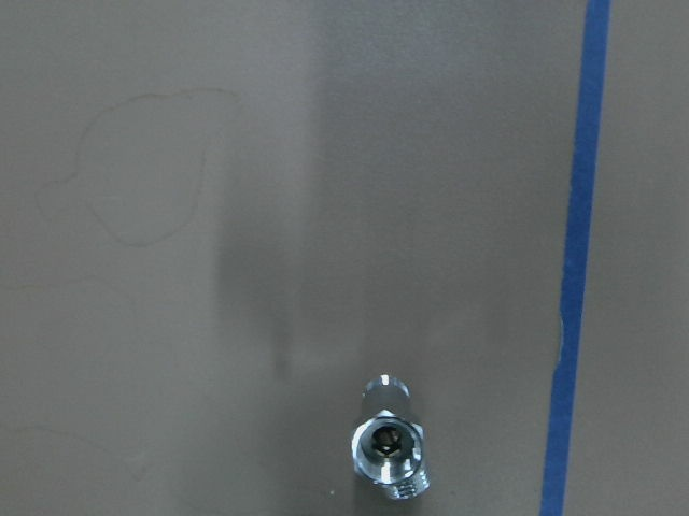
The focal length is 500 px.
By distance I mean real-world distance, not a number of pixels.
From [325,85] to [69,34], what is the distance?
0.122 m

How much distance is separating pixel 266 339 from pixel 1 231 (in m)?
0.138

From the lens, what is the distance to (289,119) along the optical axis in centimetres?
22.5

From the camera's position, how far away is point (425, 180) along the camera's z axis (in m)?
0.223

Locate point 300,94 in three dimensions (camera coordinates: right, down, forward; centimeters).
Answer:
(-2.0, -7.3, 22.4)

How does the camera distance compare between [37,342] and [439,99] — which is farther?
[37,342]

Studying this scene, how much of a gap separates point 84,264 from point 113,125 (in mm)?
68

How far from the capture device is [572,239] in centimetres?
21.9

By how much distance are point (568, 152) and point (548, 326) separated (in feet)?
0.255

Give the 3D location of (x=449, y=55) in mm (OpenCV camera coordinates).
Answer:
(46, -88, 218)

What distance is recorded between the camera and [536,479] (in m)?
0.227

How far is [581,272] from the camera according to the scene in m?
0.220

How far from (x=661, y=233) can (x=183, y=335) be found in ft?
0.725

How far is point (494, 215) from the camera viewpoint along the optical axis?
221 millimetres

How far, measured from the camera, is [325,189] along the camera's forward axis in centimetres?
22.6

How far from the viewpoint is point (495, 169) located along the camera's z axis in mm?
220

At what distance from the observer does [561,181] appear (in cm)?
21.8

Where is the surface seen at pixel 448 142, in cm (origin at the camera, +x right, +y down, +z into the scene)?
(4.6, -5.0, 22.1)

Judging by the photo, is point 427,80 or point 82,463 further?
point 82,463

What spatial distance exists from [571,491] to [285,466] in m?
0.132
